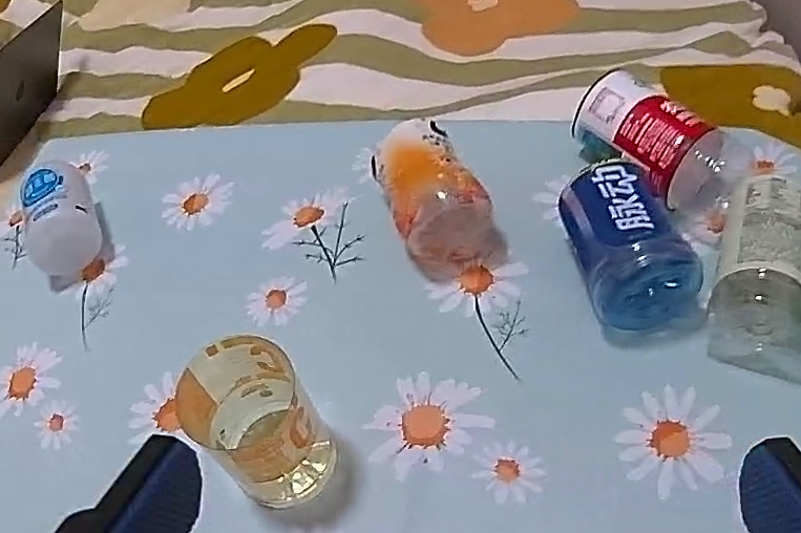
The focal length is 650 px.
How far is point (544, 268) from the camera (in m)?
0.41
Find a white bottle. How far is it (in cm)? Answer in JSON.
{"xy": [63, 226], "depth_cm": 39.8}
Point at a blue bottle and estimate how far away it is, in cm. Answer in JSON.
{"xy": [640, 269], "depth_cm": 34.1}
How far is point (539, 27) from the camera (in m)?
0.93
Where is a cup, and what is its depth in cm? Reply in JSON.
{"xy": [244, 406], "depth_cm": 27.7}
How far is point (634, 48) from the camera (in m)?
0.86
